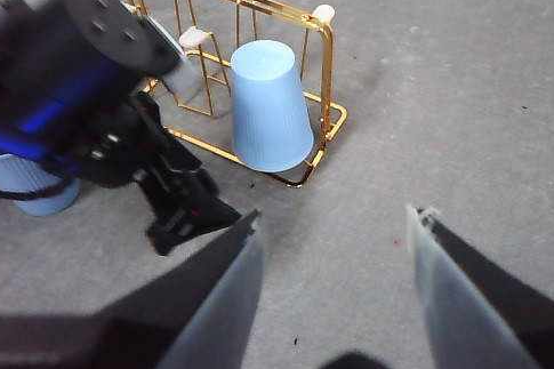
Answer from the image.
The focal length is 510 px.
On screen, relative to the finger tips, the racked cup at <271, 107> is higher.
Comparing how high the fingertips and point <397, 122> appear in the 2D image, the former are lower.
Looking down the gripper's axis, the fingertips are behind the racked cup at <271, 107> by 30.4 centimetres.
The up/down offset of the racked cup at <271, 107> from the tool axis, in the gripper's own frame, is 7.7 centimetres down.
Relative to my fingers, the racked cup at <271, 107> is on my left.
